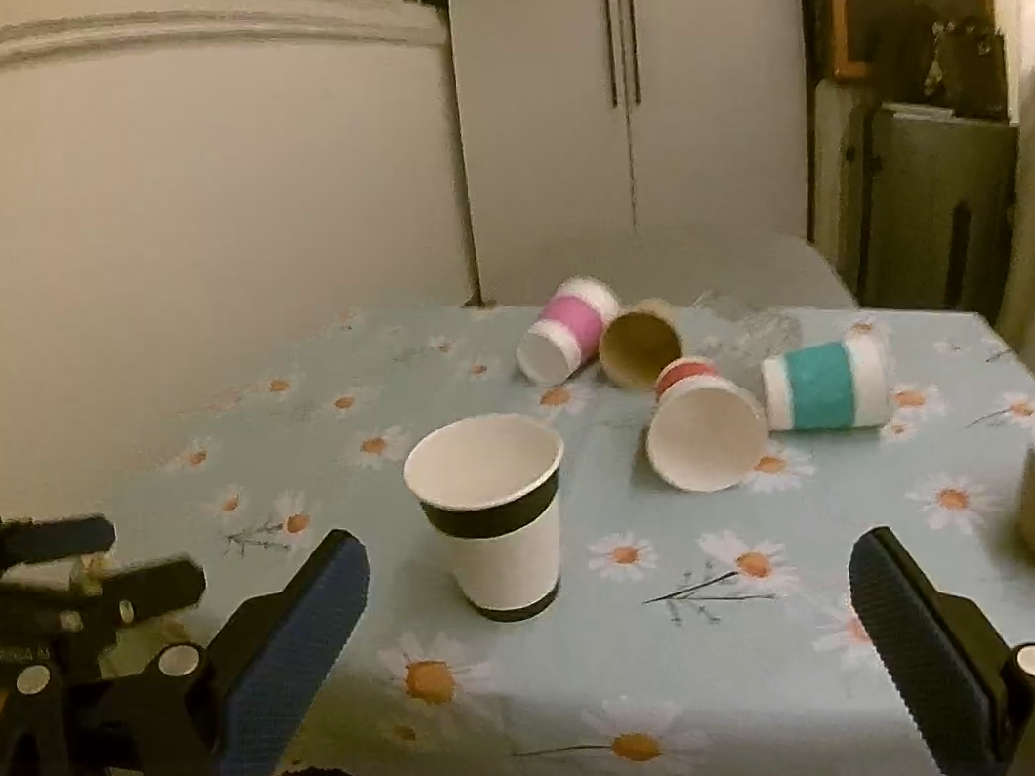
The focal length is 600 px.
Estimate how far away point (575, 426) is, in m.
0.47
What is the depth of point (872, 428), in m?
0.43
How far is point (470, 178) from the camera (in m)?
1.72
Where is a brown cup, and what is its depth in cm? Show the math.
Pixel: (641, 343)
Endpoints: (611, 379), (672, 309)
Span in pixels = sqrt((672 - 611)^2 + (379 - 309)^2) = 93 px
Actual span ≈ 8.0 cm
Depth = focal length * actual span / span in pixels = 600 * 8.0 / 93 = 51.6 cm
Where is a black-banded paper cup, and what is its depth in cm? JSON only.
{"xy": [484, 474], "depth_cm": 27.2}
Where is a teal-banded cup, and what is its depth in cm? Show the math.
Pixel: (826, 387)
Endpoints: (820, 346), (833, 429)
Span in pixels = sqrt((833 - 820)^2 + (429 - 346)^2) = 84 px
Actual span ≈ 6.1 cm
Depth = focal length * actual span / span in pixels = 600 * 6.1 / 84 = 43.6 cm
